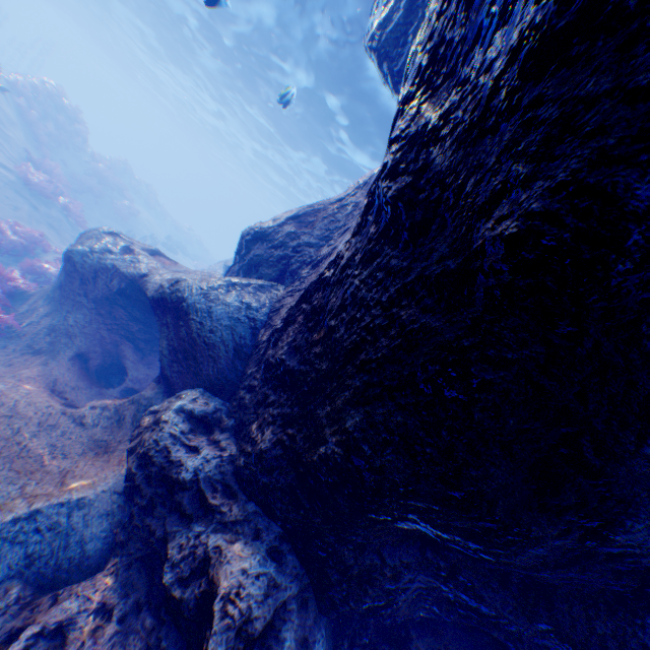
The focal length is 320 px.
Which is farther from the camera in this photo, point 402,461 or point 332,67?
point 332,67

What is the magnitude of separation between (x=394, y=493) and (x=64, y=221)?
58.5ft

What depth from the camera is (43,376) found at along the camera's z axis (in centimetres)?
561

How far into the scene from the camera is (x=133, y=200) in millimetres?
25172

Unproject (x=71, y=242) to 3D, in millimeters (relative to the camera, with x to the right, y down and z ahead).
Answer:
(-10782, -3522, 13828)

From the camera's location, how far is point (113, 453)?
14.1 feet

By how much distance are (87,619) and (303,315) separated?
10.0 ft

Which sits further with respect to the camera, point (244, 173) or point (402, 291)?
point (244, 173)

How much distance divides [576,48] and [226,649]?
12.0 ft

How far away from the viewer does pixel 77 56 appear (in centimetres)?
7325

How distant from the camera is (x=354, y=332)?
2244mm

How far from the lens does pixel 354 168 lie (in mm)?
21141

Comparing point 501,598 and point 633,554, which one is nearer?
point 633,554

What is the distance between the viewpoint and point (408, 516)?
7.37 feet

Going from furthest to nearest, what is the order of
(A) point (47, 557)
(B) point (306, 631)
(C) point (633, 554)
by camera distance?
(A) point (47, 557)
(B) point (306, 631)
(C) point (633, 554)

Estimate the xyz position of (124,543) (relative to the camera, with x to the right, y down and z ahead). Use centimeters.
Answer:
(-195, 213, 316)

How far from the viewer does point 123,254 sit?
7.07m

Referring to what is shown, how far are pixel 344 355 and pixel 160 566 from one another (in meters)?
2.53

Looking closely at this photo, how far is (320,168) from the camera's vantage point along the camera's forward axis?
25.6 metres

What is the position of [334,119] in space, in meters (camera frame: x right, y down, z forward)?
(0.52, -11.17, 17.66)

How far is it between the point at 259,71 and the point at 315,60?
254 inches

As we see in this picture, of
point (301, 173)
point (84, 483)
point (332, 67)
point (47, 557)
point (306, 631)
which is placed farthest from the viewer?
point (301, 173)

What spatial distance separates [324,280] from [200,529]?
95.0 inches
